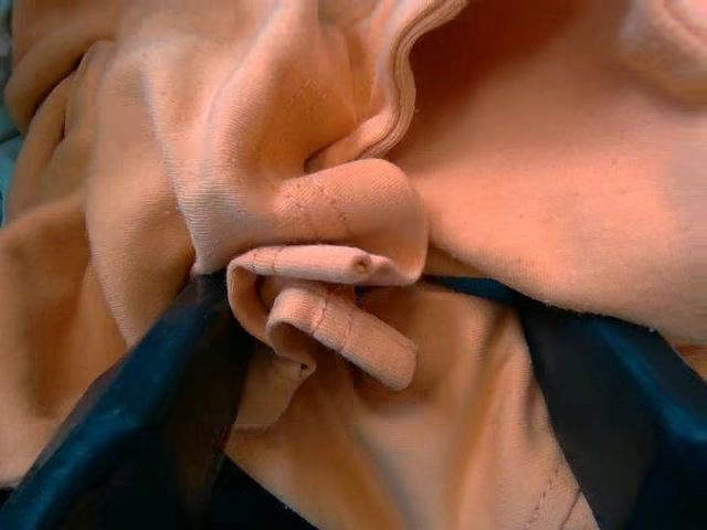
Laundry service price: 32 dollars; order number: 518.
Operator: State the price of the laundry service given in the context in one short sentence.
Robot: The laundry service costs 32 dollars.
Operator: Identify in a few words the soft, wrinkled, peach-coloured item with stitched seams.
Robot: A piece of clothing or fabric
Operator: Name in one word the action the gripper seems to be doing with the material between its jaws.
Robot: Grasping
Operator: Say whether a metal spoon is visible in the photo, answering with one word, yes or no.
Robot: No
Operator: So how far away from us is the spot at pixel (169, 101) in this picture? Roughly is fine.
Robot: 78 millimetres.
